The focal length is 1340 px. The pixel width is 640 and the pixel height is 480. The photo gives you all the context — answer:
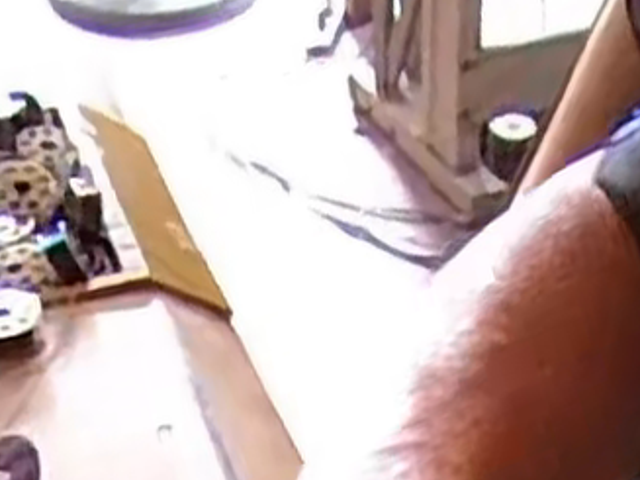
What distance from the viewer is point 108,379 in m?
0.42

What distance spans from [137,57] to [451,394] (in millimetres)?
2347

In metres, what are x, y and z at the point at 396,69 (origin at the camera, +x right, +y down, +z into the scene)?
(0.122, -0.274, 2.222)

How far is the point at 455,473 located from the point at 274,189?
1.82 m

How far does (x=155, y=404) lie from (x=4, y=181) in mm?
139

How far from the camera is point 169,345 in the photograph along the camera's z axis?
447 mm

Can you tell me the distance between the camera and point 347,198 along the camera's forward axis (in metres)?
2.12

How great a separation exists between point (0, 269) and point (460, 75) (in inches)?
60.54

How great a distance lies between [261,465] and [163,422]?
0.04 m

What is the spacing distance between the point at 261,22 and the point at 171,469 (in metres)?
2.52

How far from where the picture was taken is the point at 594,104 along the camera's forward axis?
4.971ft

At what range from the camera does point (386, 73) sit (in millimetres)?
2249

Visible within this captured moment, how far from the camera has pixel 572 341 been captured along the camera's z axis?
0.34 meters

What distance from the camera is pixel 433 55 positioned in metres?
2.10

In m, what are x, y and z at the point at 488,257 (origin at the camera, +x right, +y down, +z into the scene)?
(0.047, 0.005, 0.383)

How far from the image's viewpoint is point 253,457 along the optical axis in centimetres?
40.5

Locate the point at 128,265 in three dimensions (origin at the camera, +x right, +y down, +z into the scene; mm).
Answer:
(-70, 9, 486)

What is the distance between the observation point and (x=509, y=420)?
31.5 cm
